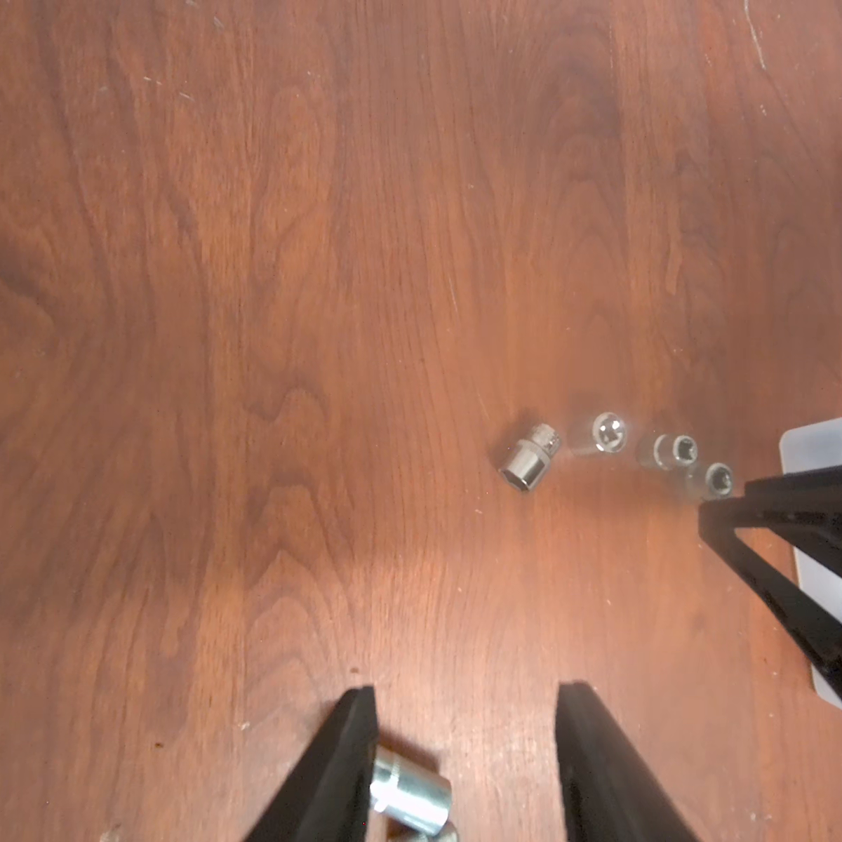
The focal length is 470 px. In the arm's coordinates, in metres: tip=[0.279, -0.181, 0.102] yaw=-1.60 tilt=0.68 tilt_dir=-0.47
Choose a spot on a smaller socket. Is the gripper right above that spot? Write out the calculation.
Smaller socket: pixel (530, 460)
Where the gripper would land: (393, 605)
Error right in the image: about 0.051 m
Error up in the image: about 0.051 m
Image right, in the arm's axes = (cos(yaw), sin(yaw)) = (cos(-1.60), sin(-1.60)) = (-0.029, -1.000)
Image up, in the arm's axes = (-sin(yaw), cos(yaw)) = (1.000, -0.029)
Move = error right * image right + error up * image up = 0.051 * (-0.029, -1.000) + 0.051 * (1.000, -0.029) = (0.050, -0.052) m
Target = tip + move = (0.279, -0.181) + (0.050, -0.052) = (0.329, -0.233) m
Length of the move = sqrt(0.050^2 + (-0.052)^2) = 0.072 m
Lined up (within 0.02 m)? 0.072 >= 0.02, so no
